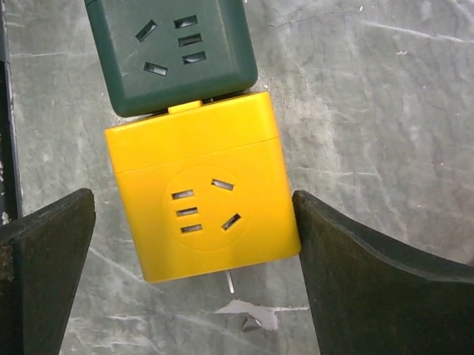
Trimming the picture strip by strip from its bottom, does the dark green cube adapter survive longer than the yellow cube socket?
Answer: yes
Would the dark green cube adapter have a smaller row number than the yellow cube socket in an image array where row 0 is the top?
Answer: yes
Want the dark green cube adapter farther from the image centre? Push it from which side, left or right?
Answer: right
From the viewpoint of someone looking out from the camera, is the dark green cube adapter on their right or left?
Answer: left
